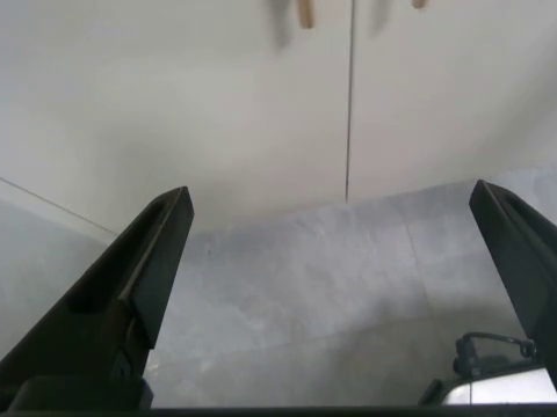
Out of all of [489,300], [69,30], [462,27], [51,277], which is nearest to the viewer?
[69,30]

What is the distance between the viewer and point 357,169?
516 mm

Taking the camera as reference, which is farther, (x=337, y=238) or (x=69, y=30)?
(x=337, y=238)

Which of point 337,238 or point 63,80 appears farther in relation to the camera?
point 337,238

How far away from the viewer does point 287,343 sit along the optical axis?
700mm

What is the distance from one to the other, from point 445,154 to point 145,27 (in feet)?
1.352

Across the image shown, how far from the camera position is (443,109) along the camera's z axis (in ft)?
1.357

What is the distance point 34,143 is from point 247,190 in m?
0.243

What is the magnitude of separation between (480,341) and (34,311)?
0.694 m

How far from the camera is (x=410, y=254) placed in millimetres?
723

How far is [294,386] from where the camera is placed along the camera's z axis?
680 mm

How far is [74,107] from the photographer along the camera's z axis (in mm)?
329

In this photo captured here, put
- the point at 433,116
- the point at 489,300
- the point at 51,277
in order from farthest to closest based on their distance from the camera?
1. the point at 489,300
2. the point at 51,277
3. the point at 433,116

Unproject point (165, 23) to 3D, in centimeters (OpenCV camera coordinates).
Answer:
(-7.7, -12.7, 26.8)

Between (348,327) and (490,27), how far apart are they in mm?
538

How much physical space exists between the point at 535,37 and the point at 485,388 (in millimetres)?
400

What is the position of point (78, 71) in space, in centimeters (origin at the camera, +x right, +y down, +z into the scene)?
(-14.8, -10.2, 29.5)

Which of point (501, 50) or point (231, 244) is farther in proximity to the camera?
point (231, 244)

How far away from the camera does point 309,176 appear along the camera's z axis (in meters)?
0.511

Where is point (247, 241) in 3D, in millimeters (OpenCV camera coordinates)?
(-60, 65, 765)

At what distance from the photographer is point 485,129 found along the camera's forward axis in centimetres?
47.2

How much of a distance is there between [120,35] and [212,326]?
0.564 metres

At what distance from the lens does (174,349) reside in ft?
2.351
